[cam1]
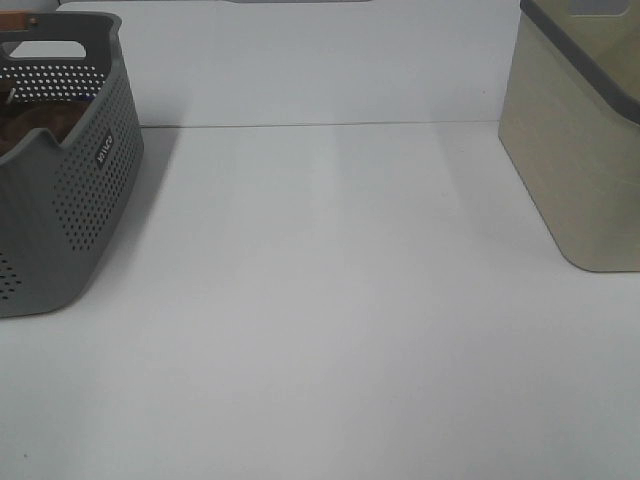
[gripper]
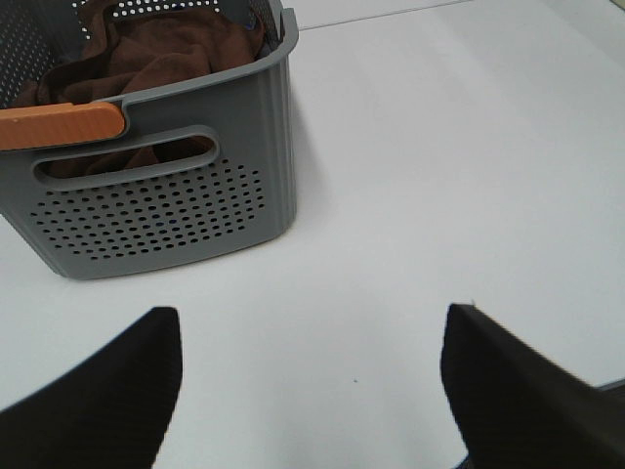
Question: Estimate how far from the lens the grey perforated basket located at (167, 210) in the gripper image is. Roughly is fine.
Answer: 378mm.

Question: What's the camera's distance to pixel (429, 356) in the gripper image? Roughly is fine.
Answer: 379mm.

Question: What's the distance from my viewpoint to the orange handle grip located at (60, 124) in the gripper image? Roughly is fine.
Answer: 284mm.

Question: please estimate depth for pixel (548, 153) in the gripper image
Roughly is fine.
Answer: 521mm.

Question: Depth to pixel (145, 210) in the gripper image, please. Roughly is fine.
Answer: 372mm.

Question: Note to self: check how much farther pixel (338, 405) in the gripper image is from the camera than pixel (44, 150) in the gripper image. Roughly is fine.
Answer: 50mm.

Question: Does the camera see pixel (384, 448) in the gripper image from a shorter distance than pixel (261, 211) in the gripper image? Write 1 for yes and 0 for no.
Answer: 1

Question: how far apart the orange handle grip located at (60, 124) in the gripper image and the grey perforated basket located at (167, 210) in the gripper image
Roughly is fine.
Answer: 112mm.

